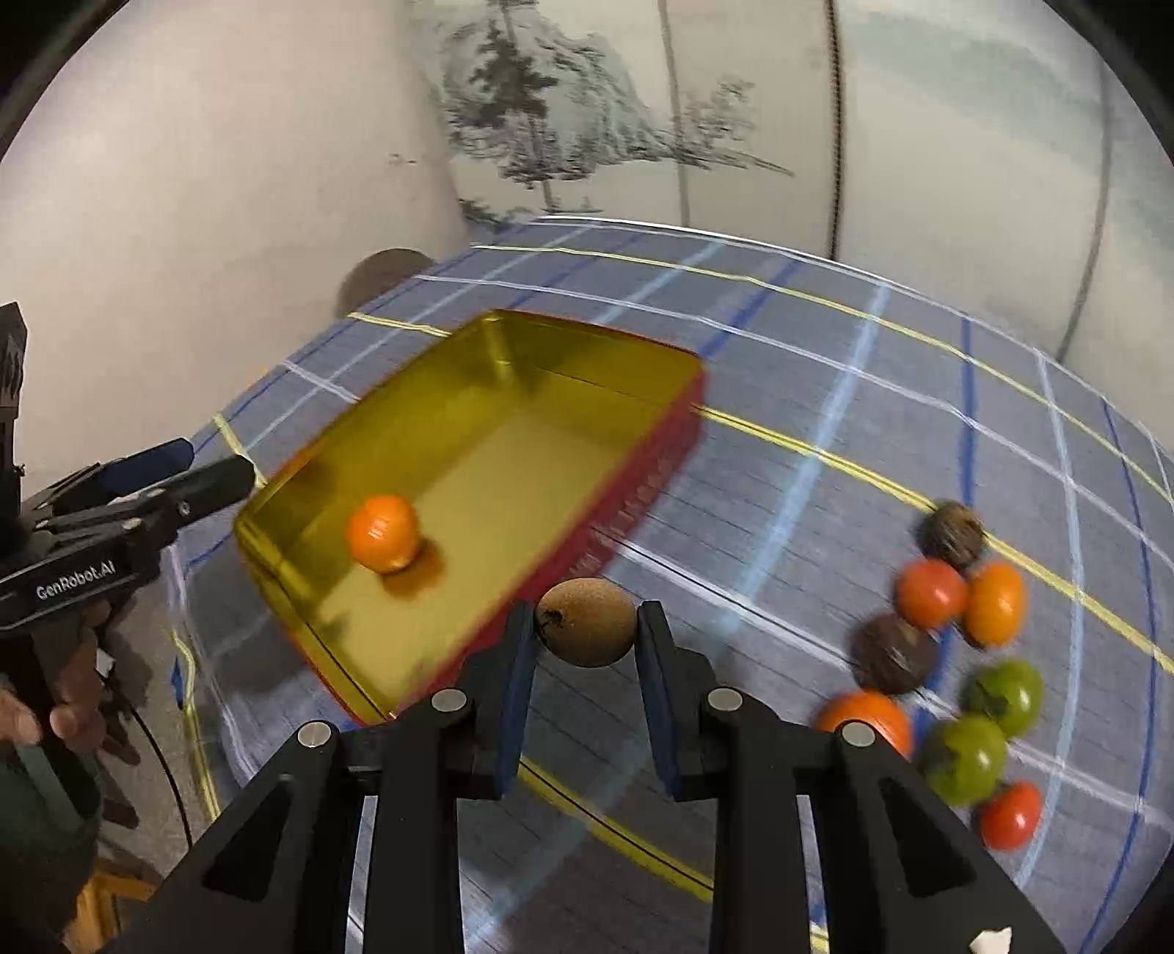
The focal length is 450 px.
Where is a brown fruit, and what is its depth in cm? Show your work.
Position in the image: (585, 623)
Edges: (585, 577), (585, 668)
Apparent size = 668 − 577 = 91 px
Actual size ≈ 2.3 cm
Distance = focal length × actual size / apparent size = 450 × 2.3 / 91 = 11.4 cm
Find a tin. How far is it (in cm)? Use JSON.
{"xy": [470, 447], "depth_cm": 28.2}
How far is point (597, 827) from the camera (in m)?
0.14
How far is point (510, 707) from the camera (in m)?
0.08
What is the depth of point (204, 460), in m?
0.35
